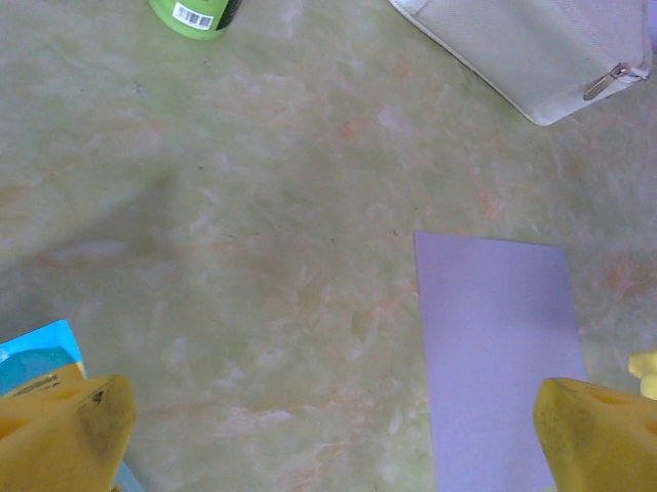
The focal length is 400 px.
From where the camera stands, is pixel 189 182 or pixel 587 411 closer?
pixel 587 411

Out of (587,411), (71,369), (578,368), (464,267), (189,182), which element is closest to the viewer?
(587,411)

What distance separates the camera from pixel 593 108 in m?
0.500

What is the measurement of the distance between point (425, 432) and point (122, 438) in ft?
0.725

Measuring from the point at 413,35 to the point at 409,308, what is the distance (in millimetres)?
233

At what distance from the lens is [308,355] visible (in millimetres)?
233

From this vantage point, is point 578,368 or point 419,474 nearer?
point 419,474

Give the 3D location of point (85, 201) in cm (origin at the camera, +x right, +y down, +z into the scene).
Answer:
(-11.5, -2.1, 19.0)

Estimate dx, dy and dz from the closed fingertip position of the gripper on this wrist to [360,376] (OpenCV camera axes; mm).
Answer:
(19, 51, 153)

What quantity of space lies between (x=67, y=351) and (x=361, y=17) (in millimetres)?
300

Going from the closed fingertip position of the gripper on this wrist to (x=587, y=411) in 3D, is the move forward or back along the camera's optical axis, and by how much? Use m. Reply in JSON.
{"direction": "back", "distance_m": 0.019}

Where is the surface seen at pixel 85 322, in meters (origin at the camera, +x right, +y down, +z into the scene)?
(-0.109, 0.035, 0.180)

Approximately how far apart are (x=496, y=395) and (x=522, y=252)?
12.9 centimetres

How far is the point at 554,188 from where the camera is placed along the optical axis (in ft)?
1.351

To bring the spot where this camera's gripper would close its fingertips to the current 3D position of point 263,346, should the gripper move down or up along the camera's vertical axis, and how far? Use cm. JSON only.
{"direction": "down", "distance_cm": 2.6}

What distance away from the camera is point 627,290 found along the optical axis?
0.449 m

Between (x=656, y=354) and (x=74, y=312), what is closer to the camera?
(x=74, y=312)

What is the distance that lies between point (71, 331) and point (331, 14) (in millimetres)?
269

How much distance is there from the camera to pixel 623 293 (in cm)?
44.2

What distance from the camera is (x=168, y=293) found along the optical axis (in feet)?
0.658

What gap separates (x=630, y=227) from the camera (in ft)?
1.595

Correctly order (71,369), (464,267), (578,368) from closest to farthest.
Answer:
1. (71,369)
2. (464,267)
3. (578,368)

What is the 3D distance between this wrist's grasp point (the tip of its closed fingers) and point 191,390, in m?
0.129

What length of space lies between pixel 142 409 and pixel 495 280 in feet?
0.894

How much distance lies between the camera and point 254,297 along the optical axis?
0.223m

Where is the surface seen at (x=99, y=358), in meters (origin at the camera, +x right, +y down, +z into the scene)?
(-0.103, 0.051, 0.180)

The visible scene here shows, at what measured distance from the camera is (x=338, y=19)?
0.985 feet
